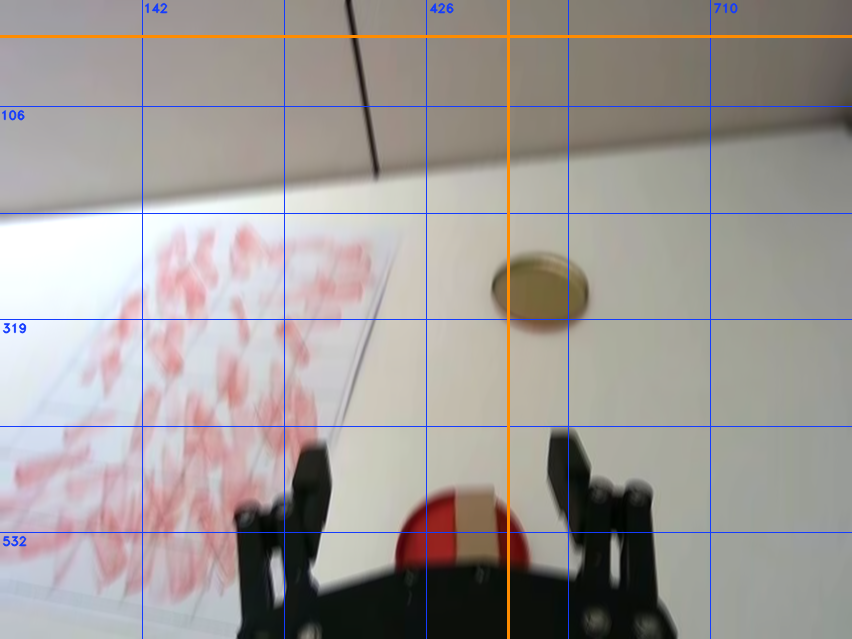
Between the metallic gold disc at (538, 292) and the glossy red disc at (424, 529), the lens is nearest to the glossy red disc.
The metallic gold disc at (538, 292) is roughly 6.4cm across.
